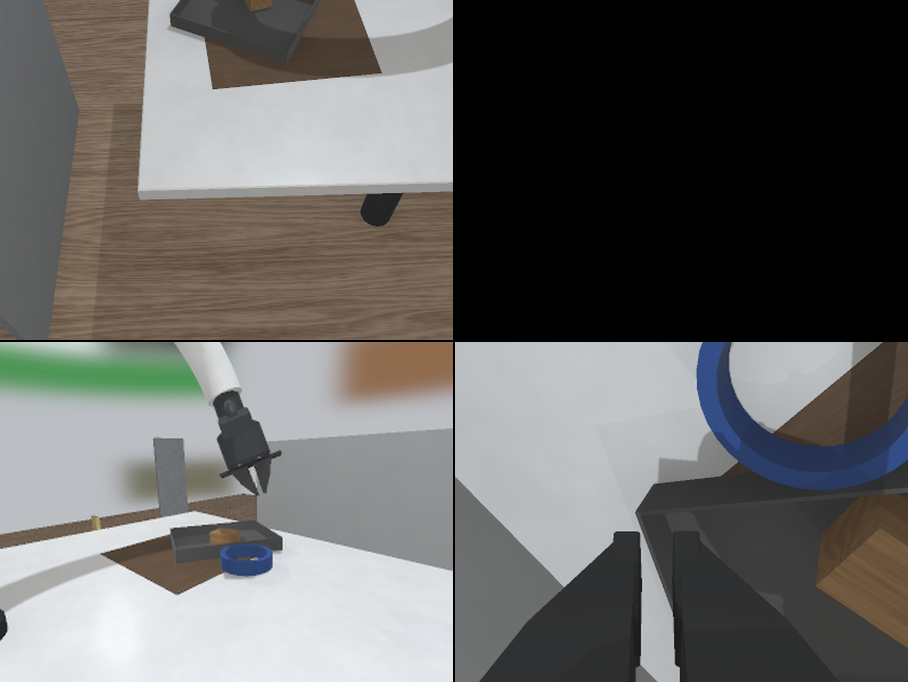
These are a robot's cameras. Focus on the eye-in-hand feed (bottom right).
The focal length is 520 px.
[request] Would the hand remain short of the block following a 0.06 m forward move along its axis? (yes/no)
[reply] no
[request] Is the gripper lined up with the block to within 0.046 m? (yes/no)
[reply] no
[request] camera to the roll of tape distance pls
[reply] approx. 0.223 m
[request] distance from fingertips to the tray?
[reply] approx. 0.196 m
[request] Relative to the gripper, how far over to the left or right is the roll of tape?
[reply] 0.079 m right
